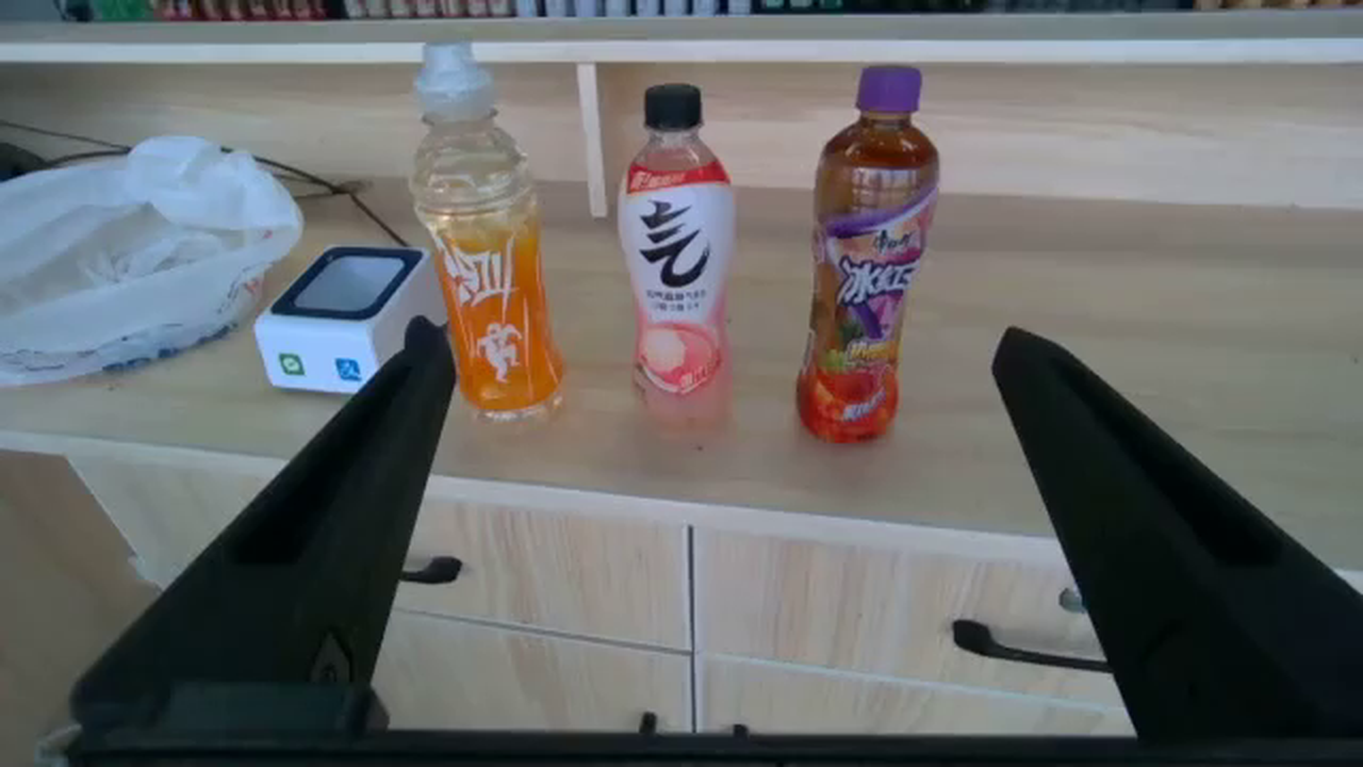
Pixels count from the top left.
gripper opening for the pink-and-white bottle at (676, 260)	6 centimetres.
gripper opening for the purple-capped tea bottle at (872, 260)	5 centimetres.
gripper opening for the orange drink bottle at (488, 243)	6 centimetres.
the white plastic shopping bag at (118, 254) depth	67 centimetres.
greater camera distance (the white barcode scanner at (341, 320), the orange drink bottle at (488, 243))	The white barcode scanner.
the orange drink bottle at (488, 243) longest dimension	22 centimetres.
